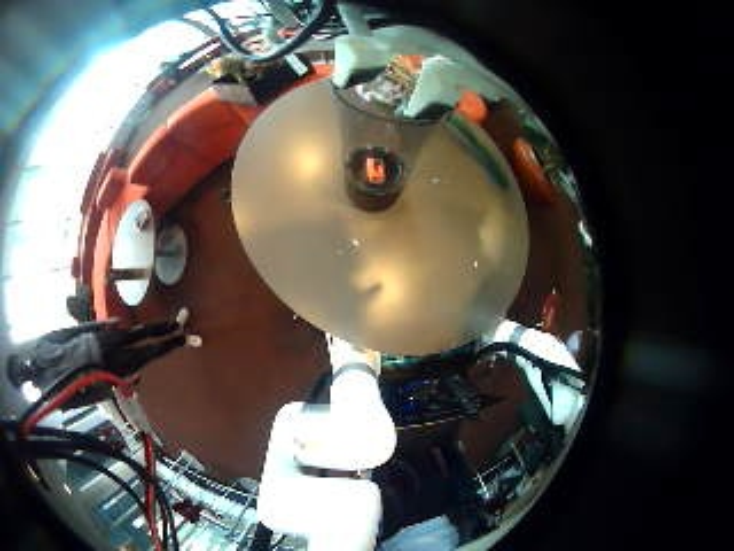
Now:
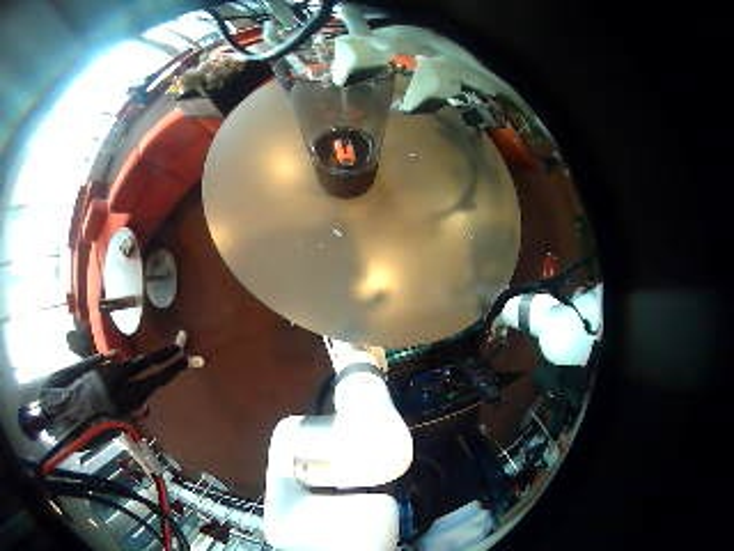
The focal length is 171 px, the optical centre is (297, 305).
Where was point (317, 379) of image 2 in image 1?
[315, 374]
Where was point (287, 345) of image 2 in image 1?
[286, 337]
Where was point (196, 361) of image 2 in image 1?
[194, 340]
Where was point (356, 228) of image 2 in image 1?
[373, 239]
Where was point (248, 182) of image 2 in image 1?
[277, 178]
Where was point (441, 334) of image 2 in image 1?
[434, 349]
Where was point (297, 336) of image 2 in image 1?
[299, 330]
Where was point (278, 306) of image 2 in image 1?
[291, 299]
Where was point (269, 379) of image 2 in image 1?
[263, 368]
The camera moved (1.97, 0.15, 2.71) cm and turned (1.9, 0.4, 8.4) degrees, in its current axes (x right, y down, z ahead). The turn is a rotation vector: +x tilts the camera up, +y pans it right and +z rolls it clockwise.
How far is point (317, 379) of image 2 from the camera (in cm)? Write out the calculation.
In image 1: (315, 374)
Lens distortion: small
Without the rotation = (315, 374) rotated by (-1.9, -0.4, -8.4) degrees = (324, 377)
Shift in x = 324 - 317 = 7 px, too small to triangulate
Estimated depth ≈ 124.2 cm
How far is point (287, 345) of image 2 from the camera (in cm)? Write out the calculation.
In image 1: (286, 337)
Lens distortion: small
Without the rotation = (286, 337) rotated by (-1.9, -0.4, -8.4) degrees = (290, 344)
Shift in x = 290 - 287 = 3 px, too small to triangulate
Estimated depth ≈ 124.6 cm
